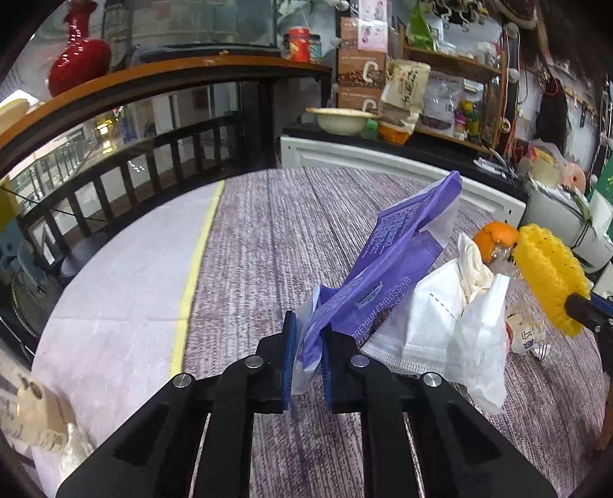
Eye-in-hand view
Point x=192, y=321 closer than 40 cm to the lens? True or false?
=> true
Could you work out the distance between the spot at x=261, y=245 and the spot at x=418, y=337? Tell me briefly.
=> Somewhere around 20.2 cm.
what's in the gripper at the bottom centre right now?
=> a purple packet with white printing
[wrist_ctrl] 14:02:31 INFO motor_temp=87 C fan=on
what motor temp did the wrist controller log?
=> It logged a motor temp of 87 C.
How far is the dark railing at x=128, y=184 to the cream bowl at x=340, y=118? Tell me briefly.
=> Approximately 93.4 cm.
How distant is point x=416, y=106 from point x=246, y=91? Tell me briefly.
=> Straight line: 95.3 cm.
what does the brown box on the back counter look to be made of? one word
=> Cardboard
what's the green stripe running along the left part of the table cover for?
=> The stripe there is yellow, not green, and its purpose isn't clear from the photo.
